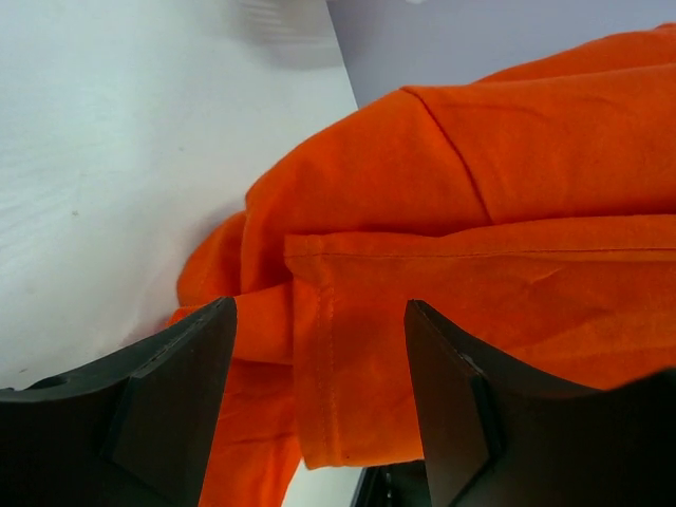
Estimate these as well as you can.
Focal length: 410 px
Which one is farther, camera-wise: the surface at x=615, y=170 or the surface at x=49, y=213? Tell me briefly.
Looks like the surface at x=49, y=213.
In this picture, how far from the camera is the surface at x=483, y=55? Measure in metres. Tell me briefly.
Approximately 0.473 metres.
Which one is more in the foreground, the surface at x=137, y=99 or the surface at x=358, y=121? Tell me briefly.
Closer: the surface at x=358, y=121
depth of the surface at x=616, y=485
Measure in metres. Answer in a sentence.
It's roughly 0.043 metres from the lens.
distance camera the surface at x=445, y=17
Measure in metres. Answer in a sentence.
It's 0.467 metres away.
